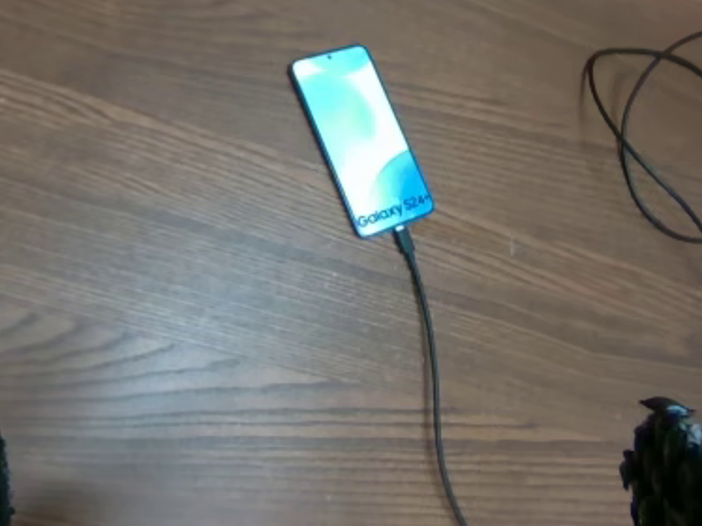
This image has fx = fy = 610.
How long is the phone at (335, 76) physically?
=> It measures roughly 0.153 m.
